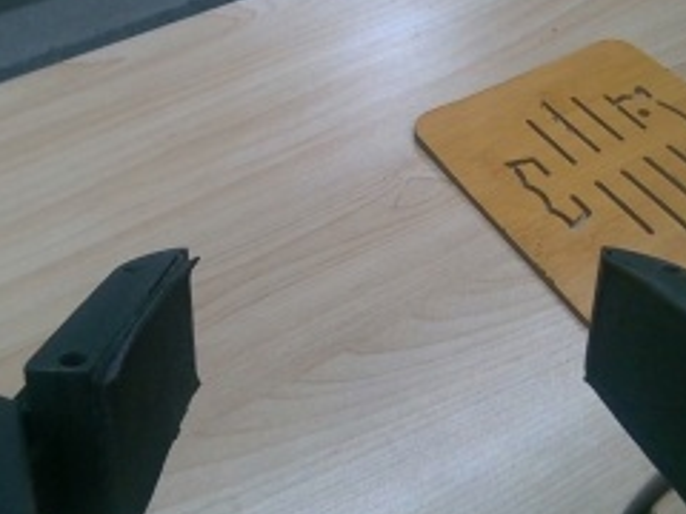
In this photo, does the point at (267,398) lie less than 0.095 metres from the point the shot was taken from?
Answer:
Nope.
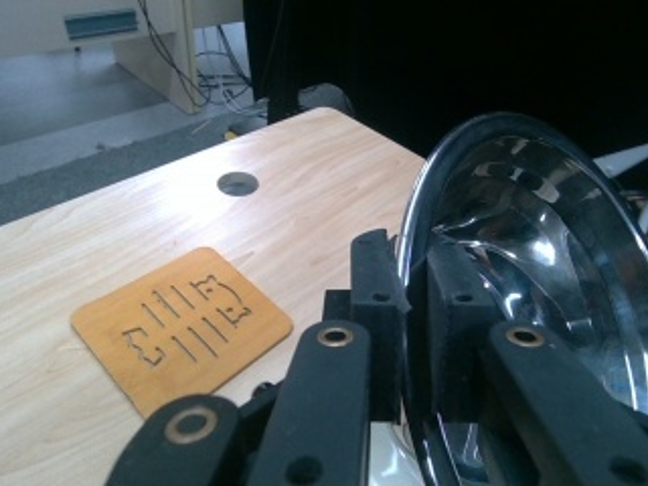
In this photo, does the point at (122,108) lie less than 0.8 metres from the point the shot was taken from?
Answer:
Nope.
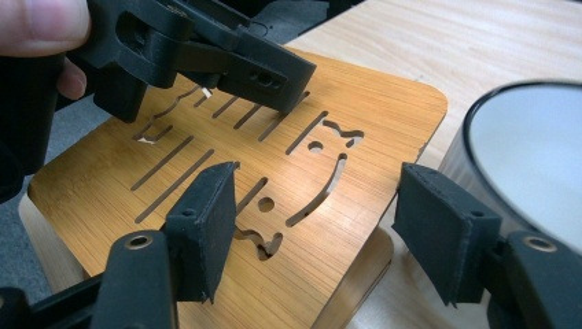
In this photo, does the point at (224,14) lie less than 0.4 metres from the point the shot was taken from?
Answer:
Yep.
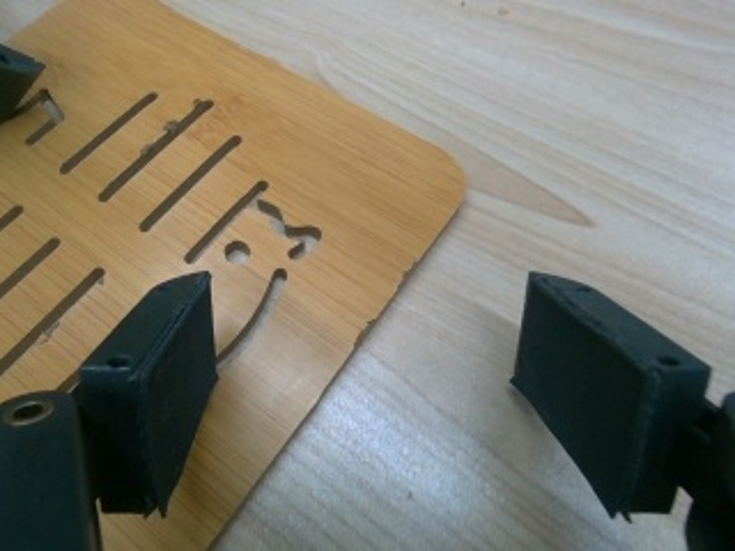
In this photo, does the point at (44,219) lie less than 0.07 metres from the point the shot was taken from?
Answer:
Nope.
